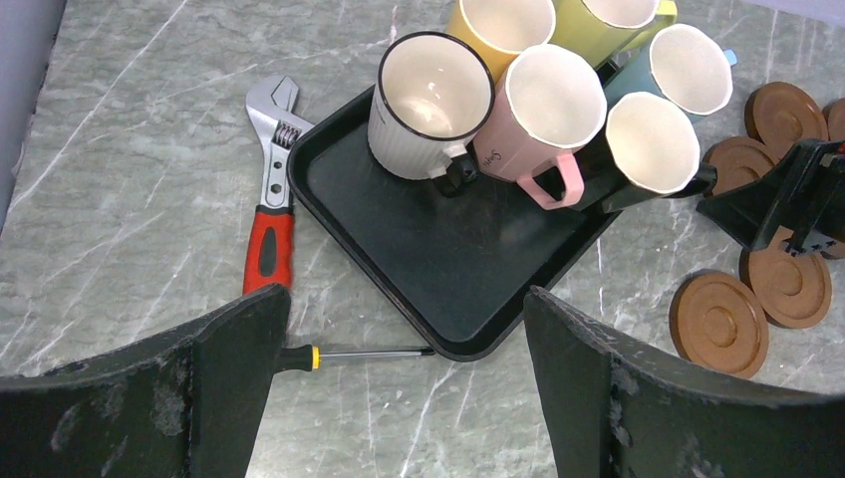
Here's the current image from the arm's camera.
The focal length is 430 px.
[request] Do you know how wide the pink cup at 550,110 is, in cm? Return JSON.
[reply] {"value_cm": 7.3}
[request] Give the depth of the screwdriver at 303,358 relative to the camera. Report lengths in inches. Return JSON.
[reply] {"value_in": 12.8}
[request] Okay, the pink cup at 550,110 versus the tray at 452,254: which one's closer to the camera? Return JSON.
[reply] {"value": "pink cup"}
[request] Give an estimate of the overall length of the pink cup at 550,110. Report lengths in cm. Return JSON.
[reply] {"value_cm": 10.9}
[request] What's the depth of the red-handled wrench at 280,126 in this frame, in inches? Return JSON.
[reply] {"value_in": 14.5}
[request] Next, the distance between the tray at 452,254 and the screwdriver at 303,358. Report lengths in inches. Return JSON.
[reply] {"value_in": 6.1}
